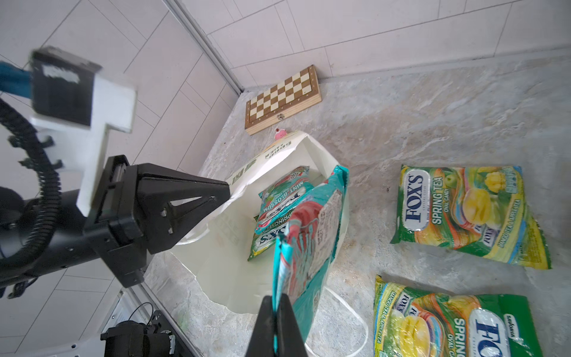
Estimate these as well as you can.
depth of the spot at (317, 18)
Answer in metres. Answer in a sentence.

From where the picture was taken, the spot at (317, 18) is about 0.476 metres away.

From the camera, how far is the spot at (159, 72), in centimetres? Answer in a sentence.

Seen from the camera, the spot at (159, 72) lies at a depth of 61.8 centimetres.

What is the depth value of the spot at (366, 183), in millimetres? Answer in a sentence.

The spot at (366, 183) has a depth from the camera of 398 millimetres.

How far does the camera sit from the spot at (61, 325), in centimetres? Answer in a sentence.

Seen from the camera, the spot at (61, 325) lies at a depth of 56.3 centimetres.

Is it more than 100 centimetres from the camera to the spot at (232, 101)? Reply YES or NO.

NO.

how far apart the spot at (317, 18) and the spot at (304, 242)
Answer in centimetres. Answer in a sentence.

The real-world distance between the spot at (317, 18) and the spot at (304, 242) is approximately 56.2 centimetres.

